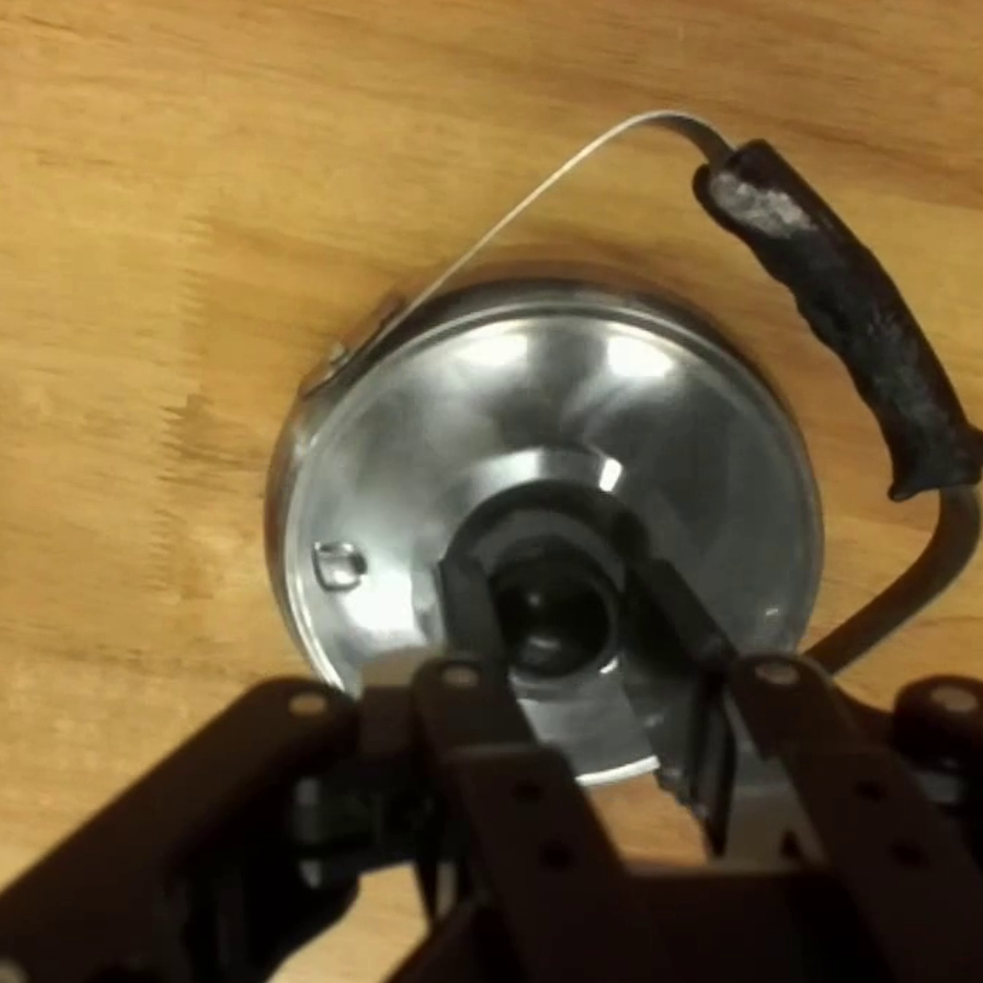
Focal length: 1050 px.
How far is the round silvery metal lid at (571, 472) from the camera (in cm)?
19.1
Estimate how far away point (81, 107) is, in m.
0.248
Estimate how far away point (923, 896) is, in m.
0.083
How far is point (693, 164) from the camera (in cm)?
24.0
